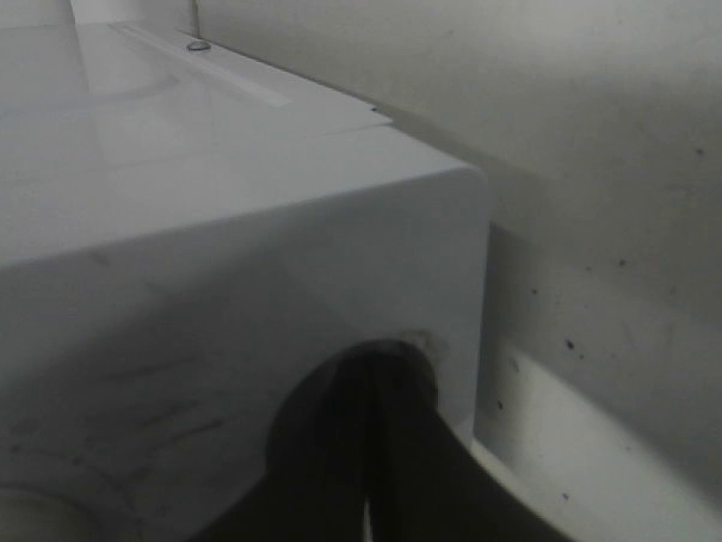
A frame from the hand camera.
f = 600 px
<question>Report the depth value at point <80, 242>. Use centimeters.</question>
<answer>Approximately 7.6 centimeters.</answer>
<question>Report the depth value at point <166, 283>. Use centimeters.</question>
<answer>Approximately 8.1 centimeters.</answer>
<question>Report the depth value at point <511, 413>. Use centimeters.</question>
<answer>Approximately 14.7 centimeters.</answer>
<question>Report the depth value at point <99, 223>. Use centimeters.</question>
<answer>Approximately 8.1 centimeters.</answer>
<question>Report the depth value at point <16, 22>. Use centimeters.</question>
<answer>Approximately 74.1 centimeters.</answer>
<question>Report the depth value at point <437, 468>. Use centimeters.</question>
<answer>Approximately 8.0 centimeters.</answer>
